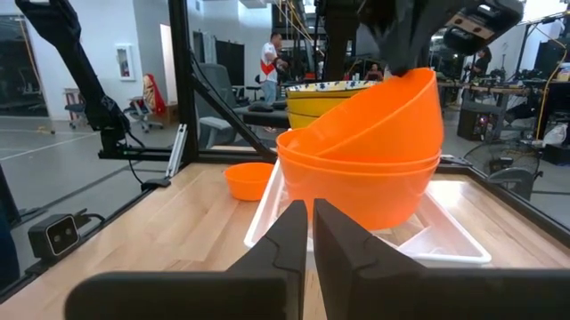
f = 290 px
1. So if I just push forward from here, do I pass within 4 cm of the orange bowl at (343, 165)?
yep
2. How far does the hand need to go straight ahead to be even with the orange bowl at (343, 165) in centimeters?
5.5 cm
